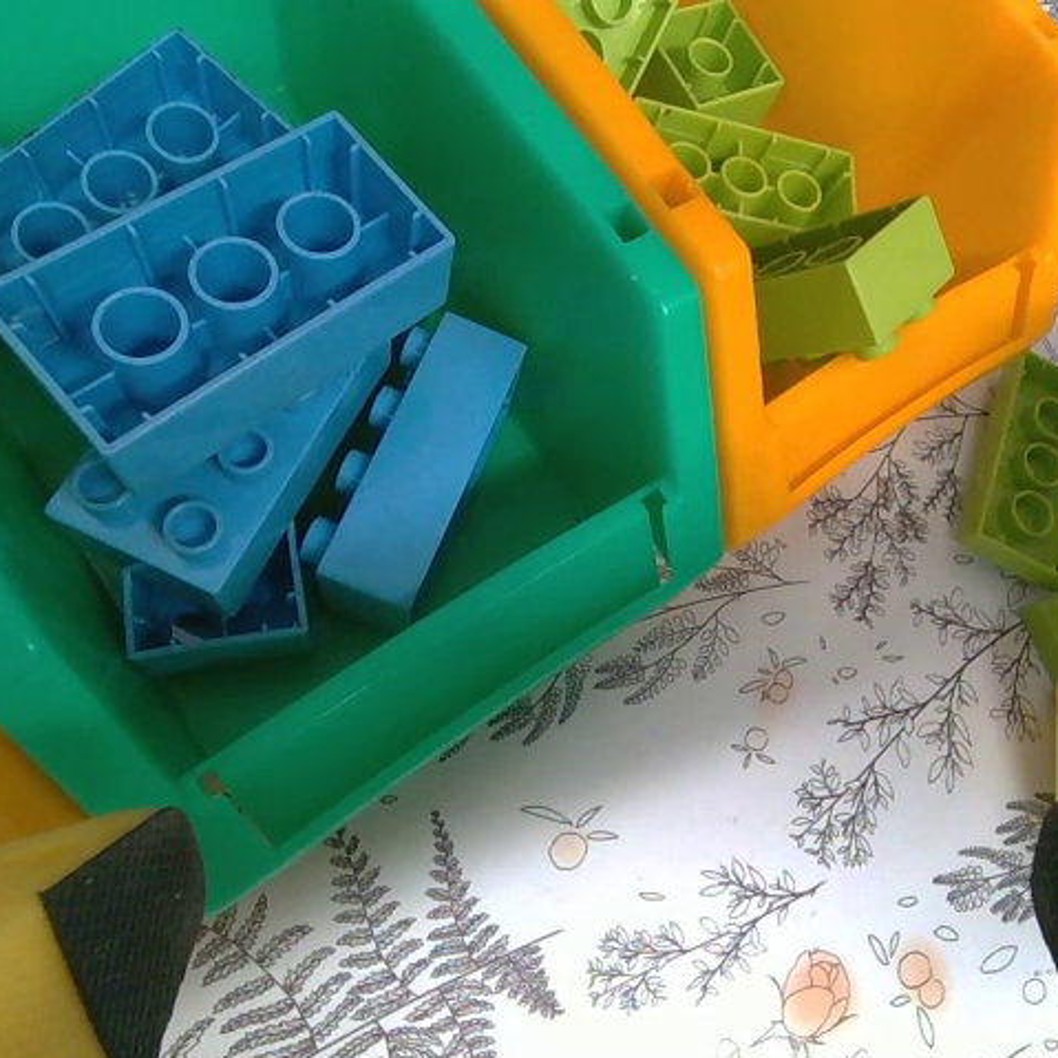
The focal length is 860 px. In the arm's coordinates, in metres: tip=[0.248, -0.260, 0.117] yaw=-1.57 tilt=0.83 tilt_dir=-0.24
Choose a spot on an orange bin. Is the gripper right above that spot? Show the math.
Orange bin: pixel (860, 431)
Spot straight below the gripper: (494, 844)
Offset right in the picture ≈ 0.076 m
Offset up in the picture ≈ 0.089 m
Picture right, in the arm's axes = (cos(yaw), sin(yaw)) = (cos(-1.57), sin(-1.57)) = (0.001, -1.000)
Picture up, in the arm's axes = (-sin(yaw), cos(yaw)) = (1.000, 0.001)
Move = offset right × picture right + offset up × picture up = 0.076 × (0.001, -1.000) + 0.089 × (1.000, 0.001) = (0.089, -0.076) m
Target = tip + move = (0.248, -0.260) + (0.089, -0.076) = (0.337, -0.336) m
Distance to move = √(0.089² + (-0.076)²) = 0.117 m
Lined up (within 0.02 m)? 0.117 ≥ 0.02, so no
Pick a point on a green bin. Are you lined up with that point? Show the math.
Green bin: pixel (637, 310)
Spot straight below the gripper: (494, 844)
Offset right in the picture ≈ 0.011 m
Offset up in the picture ≈ 0.086 m
Picture right, in the arm's axes = (cos(yaw), sin(yaw)) = (cos(-1.57), sin(-1.57)) = (0.001, -1.000)
Picture up, in the arm's axes = (-sin(yaw), cos(yaw)) = (1.000, 0.001)
Move = offset right × picture right + offset up × picture up = 0.011 × (0.001, -1.000) + 0.086 × (1.000, 0.001) = (0.086, -0.011) m
Target = tip + move = (0.248, -0.260) + (0.086, -0.011) = (0.334, -0.271) m
Distance to move = √(0.086² + (-0.011)²) = 0.087 m
Lined up (within 0.02 m)? 0.087 ≥ 0.02, so no
